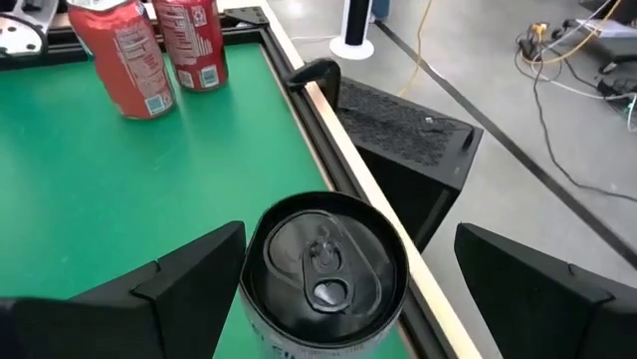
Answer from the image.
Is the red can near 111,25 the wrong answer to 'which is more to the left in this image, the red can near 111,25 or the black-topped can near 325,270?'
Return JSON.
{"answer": "no"}
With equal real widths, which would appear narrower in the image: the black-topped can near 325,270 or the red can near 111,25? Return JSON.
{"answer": "the red can"}
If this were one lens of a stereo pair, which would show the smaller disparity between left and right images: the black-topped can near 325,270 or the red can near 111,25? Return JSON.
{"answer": "the red can"}
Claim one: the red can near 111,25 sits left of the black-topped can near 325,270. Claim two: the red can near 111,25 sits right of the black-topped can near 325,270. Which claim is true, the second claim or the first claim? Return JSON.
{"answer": "the first claim"}
